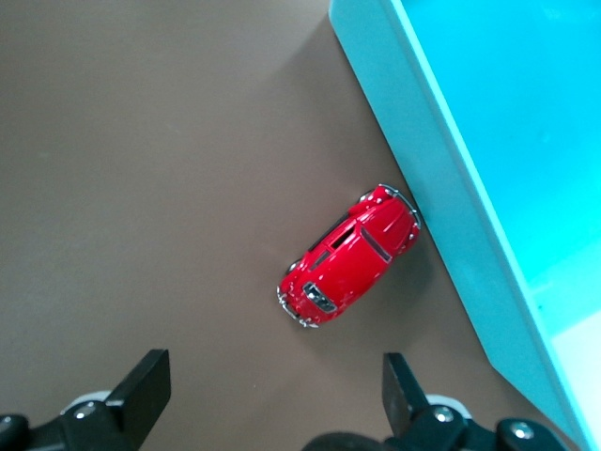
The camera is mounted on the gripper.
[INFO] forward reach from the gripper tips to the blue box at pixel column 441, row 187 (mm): 32
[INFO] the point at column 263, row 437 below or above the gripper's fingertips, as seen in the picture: below
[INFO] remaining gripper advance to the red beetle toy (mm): 54
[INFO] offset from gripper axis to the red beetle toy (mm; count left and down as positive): (-39, -34)
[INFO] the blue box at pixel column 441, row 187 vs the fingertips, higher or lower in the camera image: higher
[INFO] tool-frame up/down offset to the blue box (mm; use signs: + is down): -77
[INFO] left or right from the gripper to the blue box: right
